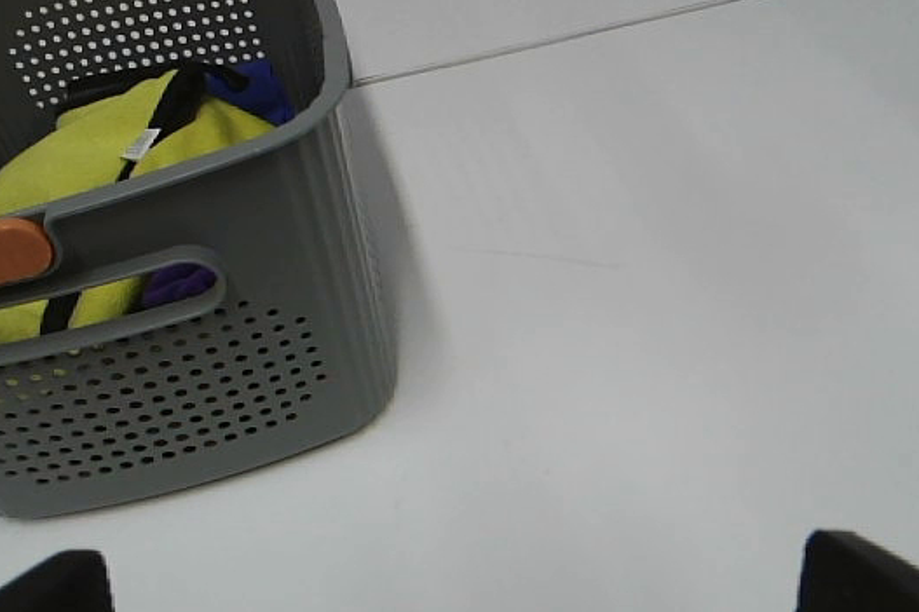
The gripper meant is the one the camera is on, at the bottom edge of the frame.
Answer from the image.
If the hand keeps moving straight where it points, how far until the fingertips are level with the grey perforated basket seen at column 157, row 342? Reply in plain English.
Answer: 9.2 in or so.
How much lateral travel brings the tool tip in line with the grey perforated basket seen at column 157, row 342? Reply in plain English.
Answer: Estimate: 4.5 in to the left.
